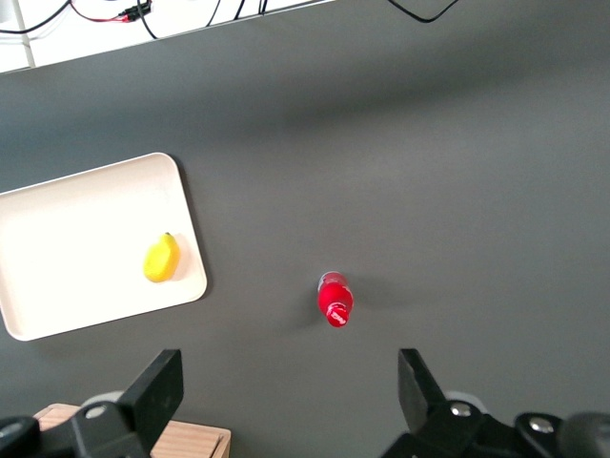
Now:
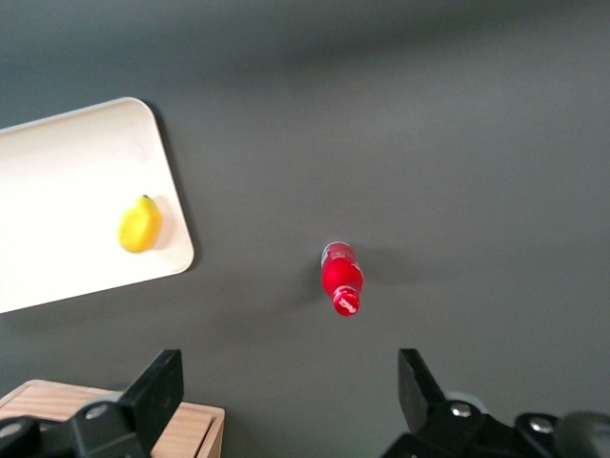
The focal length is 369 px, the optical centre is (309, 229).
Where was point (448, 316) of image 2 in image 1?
[432, 337]
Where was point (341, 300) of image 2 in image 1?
[333, 313]
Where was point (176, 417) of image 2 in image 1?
[187, 434]
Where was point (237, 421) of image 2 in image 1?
[243, 442]
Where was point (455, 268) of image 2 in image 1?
[435, 293]
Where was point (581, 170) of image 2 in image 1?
[536, 207]
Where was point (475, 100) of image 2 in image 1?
[442, 151]
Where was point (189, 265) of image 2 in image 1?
[202, 293]
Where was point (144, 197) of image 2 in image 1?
[166, 234]
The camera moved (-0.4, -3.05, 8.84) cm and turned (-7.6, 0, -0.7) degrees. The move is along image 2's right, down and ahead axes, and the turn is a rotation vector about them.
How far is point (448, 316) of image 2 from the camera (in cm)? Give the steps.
Match in image 1: (432, 337)
Lens distortion: small
Corrected for the turn = (432, 337) rotated by (7.6, 0, 0.7) degrees = (427, 287)
Parallax in y = 287 - 316 = -29 px
Pixels from centre = 287 - 229 = 58 px
Depth = (focal length * move down - pixels from centre * move ahead) / parallax = (369 * (-3.05) - 58 * 8.84) / (-29) = (-1125.45 - 512.72) / (-29) = -1638.17 / (-29) = 56.5 cm
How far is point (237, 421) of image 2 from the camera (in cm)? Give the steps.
Match in image 1: (243, 442)
Lens distortion: small
Corrected for the turn = (243, 442) rotated by (7.6, 0, 0.7) degrees = (245, 380)
Parallax in y = 380 - 421 = -41 px
Pixels from centre = 380 - 229 = 151 px
Depth = (focal length * move down - pixels from centre * move ahead) / parallax = (369 * (-3.05) - 151 * 8.84) / (-41) = (-1125.45 - 1334.84) / (-41) = -2460.29 / (-41) = 60.0 cm
